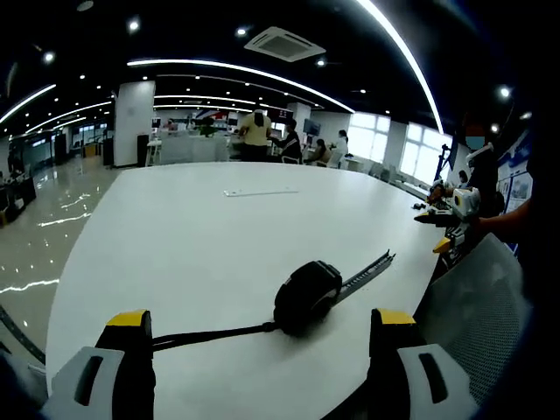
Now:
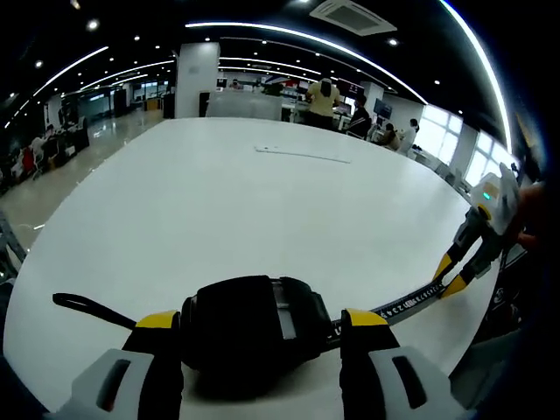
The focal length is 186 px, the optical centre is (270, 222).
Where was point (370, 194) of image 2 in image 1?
[323, 213]
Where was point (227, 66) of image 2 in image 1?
[160, 105]
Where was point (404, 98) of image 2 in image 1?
[331, 111]
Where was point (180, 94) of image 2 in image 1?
[119, 139]
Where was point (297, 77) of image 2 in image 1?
[226, 108]
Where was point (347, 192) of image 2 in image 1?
[307, 215]
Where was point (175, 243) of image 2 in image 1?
[219, 274]
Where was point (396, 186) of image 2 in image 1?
[339, 201]
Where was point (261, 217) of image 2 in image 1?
[264, 244]
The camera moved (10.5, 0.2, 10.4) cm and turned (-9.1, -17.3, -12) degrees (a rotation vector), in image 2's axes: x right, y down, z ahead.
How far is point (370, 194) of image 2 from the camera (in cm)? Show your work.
Match in image 1: (323, 213)
Lens distortion: too large to triangulate
Estimated depth ≈ 34.5 cm
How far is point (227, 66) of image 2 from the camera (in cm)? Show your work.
Match in image 1: (160, 105)
Lens distortion: too large to triangulate
Estimated depth ≈ 422.9 cm
